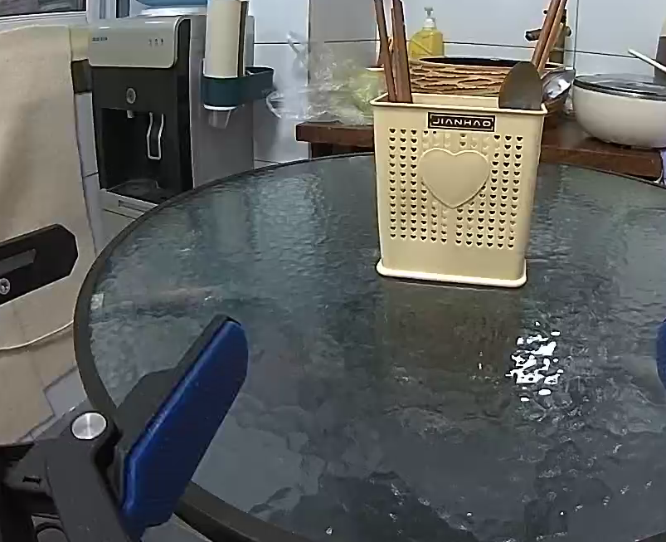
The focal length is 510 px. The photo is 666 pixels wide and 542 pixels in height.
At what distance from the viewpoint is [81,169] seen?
46.28 inches

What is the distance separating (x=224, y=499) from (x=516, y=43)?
53.76 inches

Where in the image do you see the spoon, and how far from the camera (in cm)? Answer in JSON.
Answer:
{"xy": [522, 88], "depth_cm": 38.7}

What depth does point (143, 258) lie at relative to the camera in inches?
20.27

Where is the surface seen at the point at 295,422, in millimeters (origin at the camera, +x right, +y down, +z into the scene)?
(-26, 93, 305)

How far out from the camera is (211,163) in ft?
3.779

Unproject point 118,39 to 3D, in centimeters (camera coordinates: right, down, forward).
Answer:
(-51.2, -48.1, 100.1)

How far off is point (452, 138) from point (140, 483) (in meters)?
0.361

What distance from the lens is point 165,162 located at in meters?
1.104

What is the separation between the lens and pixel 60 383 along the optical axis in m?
1.215

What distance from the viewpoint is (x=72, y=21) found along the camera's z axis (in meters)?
1.050

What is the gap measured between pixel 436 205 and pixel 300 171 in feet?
1.321

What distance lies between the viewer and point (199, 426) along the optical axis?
0.337 ft

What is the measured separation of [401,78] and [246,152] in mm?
895

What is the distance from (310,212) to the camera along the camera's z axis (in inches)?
24.72

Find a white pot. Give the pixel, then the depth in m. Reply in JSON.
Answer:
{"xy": [634, 110], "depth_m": 0.804}

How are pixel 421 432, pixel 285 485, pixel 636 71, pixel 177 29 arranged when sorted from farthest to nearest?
pixel 636 71, pixel 177 29, pixel 421 432, pixel 285 485

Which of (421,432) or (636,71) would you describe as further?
(636,71)

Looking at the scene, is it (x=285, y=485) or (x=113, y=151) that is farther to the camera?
(x=113, y=151)
